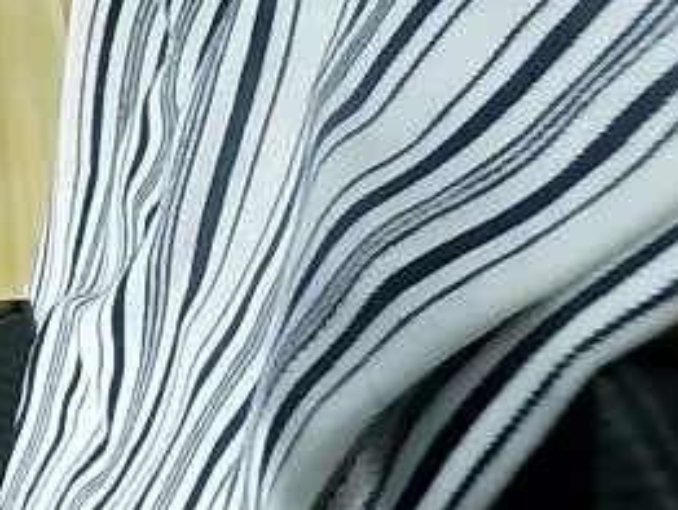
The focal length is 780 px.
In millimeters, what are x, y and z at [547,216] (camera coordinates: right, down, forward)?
(22, -4, 84)

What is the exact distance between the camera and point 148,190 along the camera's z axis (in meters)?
0.193

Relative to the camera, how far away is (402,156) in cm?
10.2

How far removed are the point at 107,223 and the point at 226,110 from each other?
66 millimetres

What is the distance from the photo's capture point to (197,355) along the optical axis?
160 millimetres

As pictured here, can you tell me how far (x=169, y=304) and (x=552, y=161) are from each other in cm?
10.9

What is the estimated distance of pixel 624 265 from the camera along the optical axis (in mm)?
78

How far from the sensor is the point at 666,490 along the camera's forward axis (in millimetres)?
66

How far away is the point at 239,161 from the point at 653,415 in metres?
0.105

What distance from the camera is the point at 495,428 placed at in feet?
0.259

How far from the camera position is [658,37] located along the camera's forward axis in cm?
8.3

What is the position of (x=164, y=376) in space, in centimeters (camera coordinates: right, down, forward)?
(-3.9, 2.7, 17.0)

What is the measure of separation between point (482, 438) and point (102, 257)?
156mm

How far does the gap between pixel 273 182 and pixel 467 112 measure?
2.27 inches

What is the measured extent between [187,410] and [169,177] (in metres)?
0.057

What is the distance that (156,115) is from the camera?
19.5 cm

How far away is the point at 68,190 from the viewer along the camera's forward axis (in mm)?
236

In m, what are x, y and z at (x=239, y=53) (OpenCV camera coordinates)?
(-0.021, -0.042, 0.163)
